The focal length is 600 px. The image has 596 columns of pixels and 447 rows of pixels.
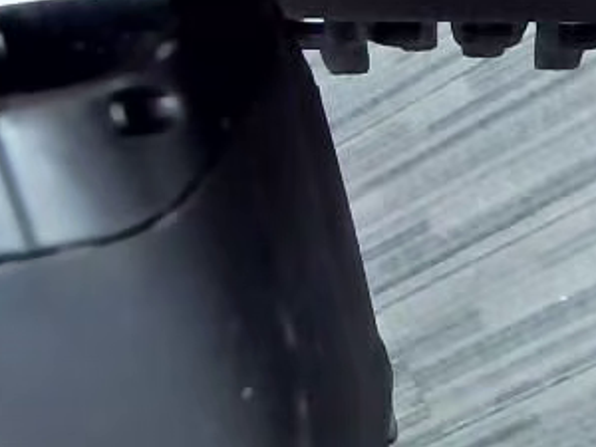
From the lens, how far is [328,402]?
72 mm

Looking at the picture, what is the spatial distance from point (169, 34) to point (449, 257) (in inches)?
22.42

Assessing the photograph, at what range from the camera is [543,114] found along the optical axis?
1.791 feet

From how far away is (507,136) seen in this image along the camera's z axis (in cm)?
56.2

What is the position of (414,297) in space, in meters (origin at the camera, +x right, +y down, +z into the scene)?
(0.120, 0.076, 0.611)

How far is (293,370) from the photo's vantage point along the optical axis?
64mm

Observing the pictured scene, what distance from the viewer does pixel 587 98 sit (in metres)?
0.53

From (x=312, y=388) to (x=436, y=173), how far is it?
1.806 ft

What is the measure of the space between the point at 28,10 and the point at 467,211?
563 millimetres

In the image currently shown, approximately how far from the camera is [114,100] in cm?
4.8

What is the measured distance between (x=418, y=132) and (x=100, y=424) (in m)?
0.57

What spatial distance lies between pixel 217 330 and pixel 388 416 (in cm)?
6.0

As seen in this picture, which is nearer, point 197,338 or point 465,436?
point 197,338

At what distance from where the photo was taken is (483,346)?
0.58 metres

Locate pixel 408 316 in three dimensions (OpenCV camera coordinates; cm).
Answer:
(11.4, 9.7, 61.4)

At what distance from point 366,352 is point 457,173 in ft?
1.72

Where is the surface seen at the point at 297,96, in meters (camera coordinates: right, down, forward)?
(0.000, -0.014, 0.068)

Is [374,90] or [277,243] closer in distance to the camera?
[277,243]

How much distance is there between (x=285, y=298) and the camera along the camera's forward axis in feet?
0.20

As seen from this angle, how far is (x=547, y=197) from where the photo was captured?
0.55 meters

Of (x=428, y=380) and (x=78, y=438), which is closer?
(x=78, y=438)
